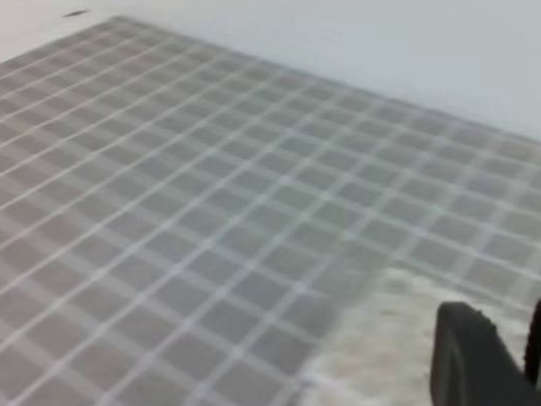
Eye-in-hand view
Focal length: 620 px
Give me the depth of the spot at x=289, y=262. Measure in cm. 51.1 centimetres.
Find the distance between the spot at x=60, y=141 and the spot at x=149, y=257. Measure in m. 0.225 metres.
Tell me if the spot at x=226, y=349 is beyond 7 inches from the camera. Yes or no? Yes.
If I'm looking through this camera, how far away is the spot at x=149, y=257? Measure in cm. 51.5 centimetres.
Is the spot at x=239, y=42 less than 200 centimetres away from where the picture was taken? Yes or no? Yes.
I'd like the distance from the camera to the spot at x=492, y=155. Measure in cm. 64.7 centimetres.
